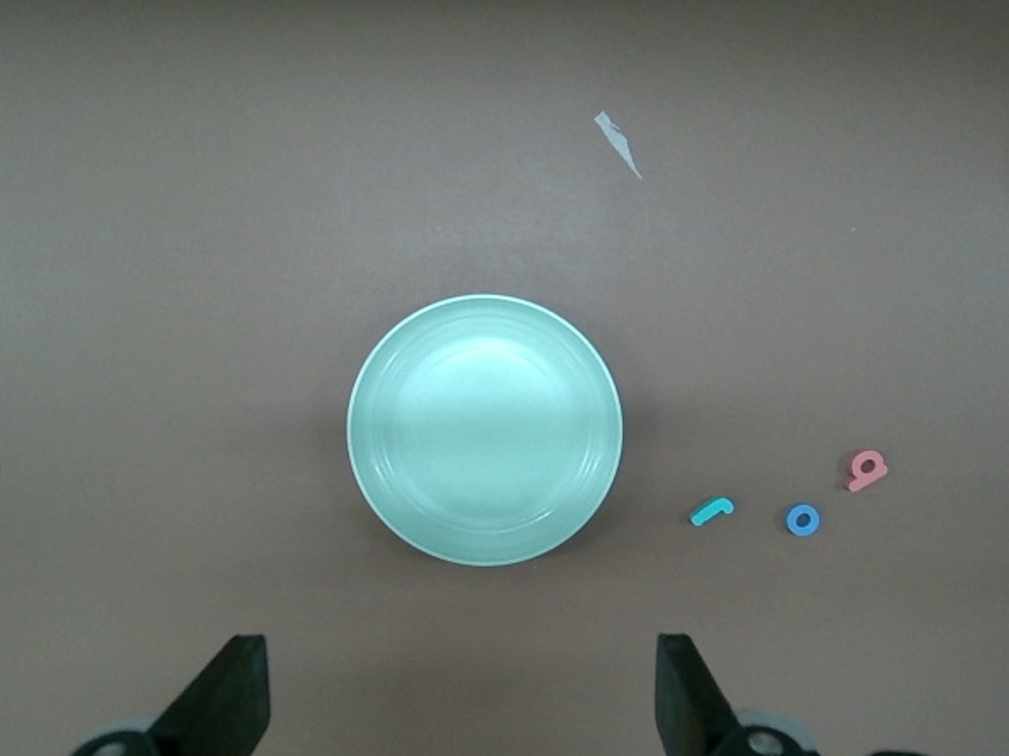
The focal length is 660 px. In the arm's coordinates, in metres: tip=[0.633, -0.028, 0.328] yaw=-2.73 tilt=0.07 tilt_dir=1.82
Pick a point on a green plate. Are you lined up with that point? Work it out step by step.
Green plate: pixel (484, 428)
Spot straight below the gripper: (496, 415)
Error right in the picture ≈ -0.011 m
Error up in the picture ≈ -0.010 m
Picture right, in the arm's axes = (cos(yaw), sin(yaw)) = (cos(-2.73), sin(-2.73)) = (-0.916, -0.400)
Picture up, in the arm's axes = (-sin(yaw), cos(yaw)) = (0.400, -0.916)
Move = error right × picture right + error up × picture up = -0.011 × (-0.916, -0.400) + (-0.010) × (0.400, -0.916) = (0.006, 0.014) m
Goal = tip + move = (0.633, -0.028) + (0.006, 0.014) = (0.639, -0.014) m
Distance to move = √(0.006² + 0.014²) = 0.015 m
Lined up (within 0.02 m)? 0.015 < 0.02, so yes
